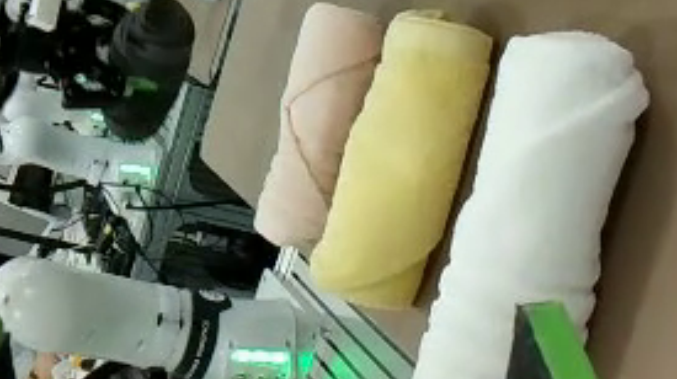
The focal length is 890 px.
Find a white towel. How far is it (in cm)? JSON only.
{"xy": [569, 94], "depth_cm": 44.2}
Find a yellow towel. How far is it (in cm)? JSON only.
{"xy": [412, 131], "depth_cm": 61.5}
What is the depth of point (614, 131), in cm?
43.9
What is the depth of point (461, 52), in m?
0.61
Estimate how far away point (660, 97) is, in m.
0.47
